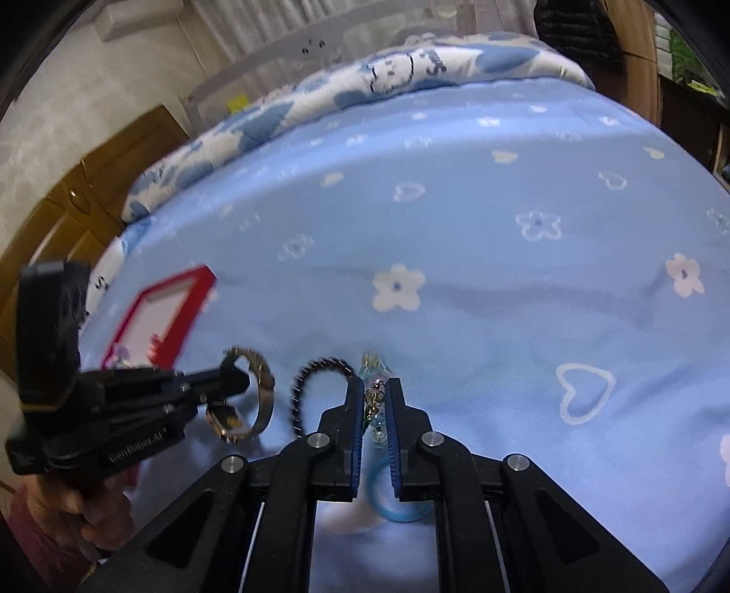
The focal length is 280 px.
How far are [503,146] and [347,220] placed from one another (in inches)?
9.51

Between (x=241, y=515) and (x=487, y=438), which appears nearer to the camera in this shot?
(x=241, y=515)

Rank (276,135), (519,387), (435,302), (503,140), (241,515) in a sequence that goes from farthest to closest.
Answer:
(276,135) → (503,140) → (435,302) → (519,387) → (241,515)

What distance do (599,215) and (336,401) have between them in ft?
0.887

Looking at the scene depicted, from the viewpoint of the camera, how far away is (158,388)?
13.7cm

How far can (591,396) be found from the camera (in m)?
0.113

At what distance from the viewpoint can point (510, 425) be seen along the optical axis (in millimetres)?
125

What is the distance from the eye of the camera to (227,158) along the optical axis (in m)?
0.808

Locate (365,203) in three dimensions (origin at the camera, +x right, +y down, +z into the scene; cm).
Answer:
(-0.6, -12.7, 30.7)

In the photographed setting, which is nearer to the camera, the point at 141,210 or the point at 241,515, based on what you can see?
the point at 241,515

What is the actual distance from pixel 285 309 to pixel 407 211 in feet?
0.501

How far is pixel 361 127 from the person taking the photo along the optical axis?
0.518 meters

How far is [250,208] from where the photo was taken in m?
0.433

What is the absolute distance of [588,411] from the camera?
0.109 metres

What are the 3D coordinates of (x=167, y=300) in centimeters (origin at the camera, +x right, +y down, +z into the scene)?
(-31.7, -2.0, 35.7)

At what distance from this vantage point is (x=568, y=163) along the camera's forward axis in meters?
0.237

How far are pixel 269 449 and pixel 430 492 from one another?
0.139 metres

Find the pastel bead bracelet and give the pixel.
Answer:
(377,398)
